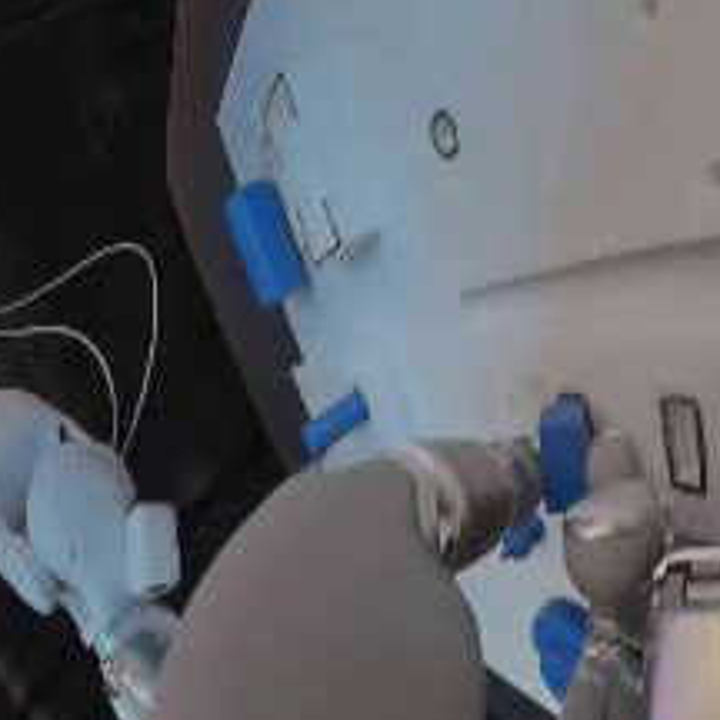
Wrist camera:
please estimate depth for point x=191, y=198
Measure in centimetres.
54.6cm or so.
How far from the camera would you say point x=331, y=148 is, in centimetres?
Depth: 19.3cm.
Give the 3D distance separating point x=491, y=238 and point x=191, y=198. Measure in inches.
Roughly 19.5in in a straight line.
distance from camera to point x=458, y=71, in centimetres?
12.1cm, roughly.
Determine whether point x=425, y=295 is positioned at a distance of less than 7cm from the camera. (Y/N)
N
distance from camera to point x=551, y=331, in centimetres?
Point x=551, y=331 sits about 12.4cm away.
